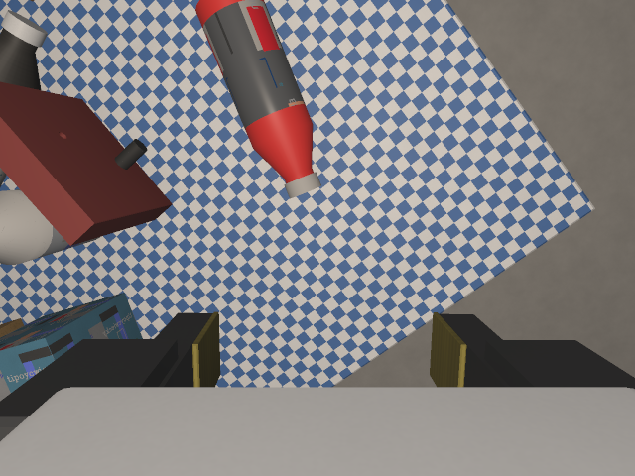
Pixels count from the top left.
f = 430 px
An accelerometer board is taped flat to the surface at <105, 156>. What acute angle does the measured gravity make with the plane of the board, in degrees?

0

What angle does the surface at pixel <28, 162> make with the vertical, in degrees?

90

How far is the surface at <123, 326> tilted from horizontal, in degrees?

90

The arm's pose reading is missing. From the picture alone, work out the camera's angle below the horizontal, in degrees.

78

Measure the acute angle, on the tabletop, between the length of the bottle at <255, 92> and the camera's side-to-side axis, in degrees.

68

